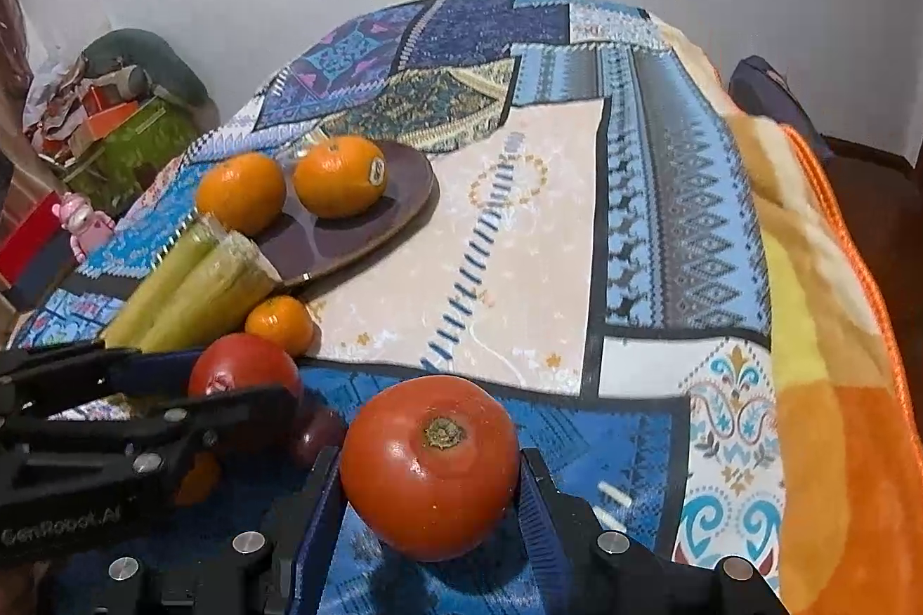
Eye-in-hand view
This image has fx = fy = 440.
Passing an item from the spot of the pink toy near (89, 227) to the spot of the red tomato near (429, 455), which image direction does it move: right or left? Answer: right
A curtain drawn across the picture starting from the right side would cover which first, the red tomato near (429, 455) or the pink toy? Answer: the red tomato
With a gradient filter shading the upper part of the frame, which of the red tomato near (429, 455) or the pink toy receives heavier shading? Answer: the pink toy
